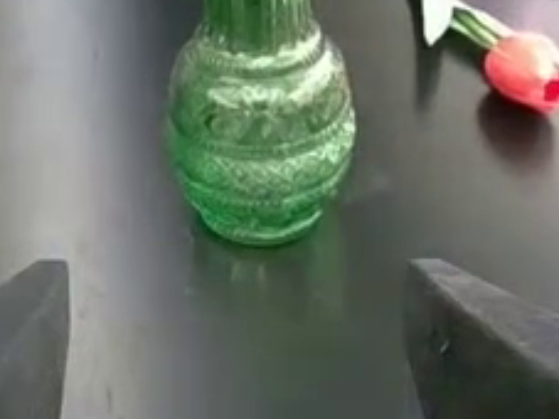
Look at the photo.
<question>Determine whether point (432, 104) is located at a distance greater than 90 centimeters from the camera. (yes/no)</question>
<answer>no</answer>
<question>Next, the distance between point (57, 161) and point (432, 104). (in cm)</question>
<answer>18.5</answer>
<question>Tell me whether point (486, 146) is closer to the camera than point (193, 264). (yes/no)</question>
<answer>no</answer>
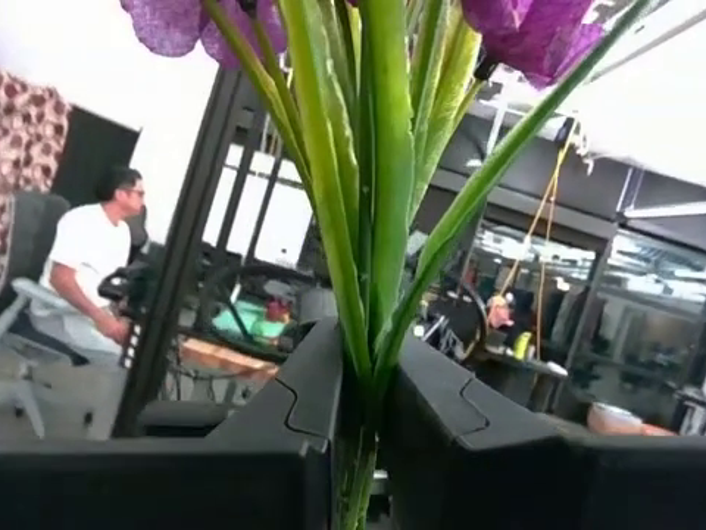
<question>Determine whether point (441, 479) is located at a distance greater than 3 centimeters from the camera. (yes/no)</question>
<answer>yes</answer>
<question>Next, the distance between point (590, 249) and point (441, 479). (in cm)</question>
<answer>554.3</answer>
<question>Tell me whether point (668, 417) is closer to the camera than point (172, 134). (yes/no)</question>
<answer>no</answer>
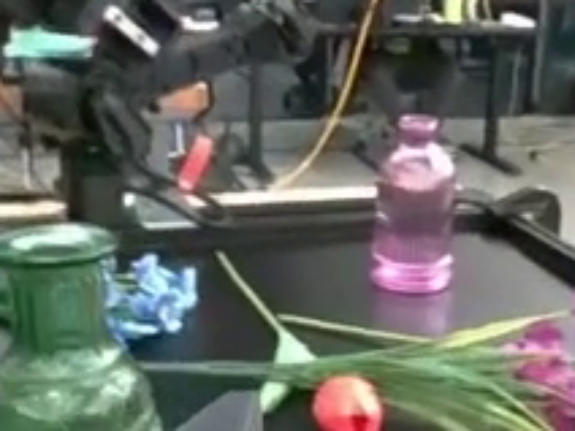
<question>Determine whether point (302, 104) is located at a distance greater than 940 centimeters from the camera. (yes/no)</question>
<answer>no</answer>
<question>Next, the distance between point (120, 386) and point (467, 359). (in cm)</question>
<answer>19.6</answer>
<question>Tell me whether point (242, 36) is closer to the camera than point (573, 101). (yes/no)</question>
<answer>yes</answer>
